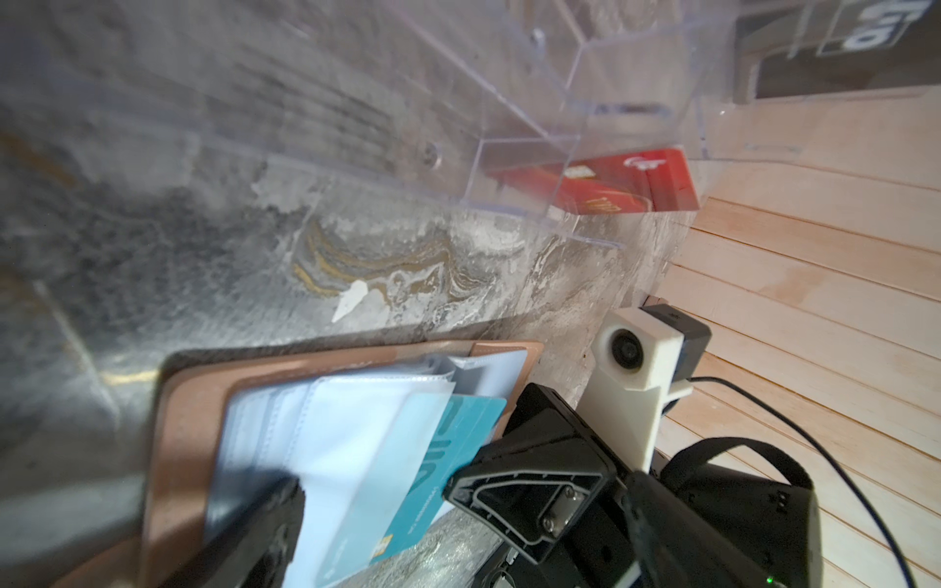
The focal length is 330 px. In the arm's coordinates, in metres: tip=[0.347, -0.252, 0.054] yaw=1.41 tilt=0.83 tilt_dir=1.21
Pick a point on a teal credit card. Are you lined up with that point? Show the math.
Teal credit card: pixel (472, 413)
Going straight down, the gripper lands at: (390, 426)
Gap right in the image ≈ 0.039 m
Gap up in the image ≈ -0.026 m (measured parallel to the ground, though from here the point appears above the landing spot)
Image right, in the arm's axes = (cos(yaw), sin(yaw)) = (cos(1.41), sin(1.41)) = (0.160, 0.987)
Image up, in the arm's axes = (-sin(yaw), cos(yaw)) = (-0.987, 0.160)
Move = gap right × image right + gap up × image up = 0.039 × (0.160, 0.987) + (-0.026) × (-0.987, 0.160) = (0.032, 0.034) m
Goal = tip + move = (0.347, -0.252) + (0.032, 0.034) = (0.379, -0.218) m
Length of the move = √(0.032² + 0.034²) = 0.047 m
Lined up (within 0.02 m)? 0.047 ≥ 0.02, so no
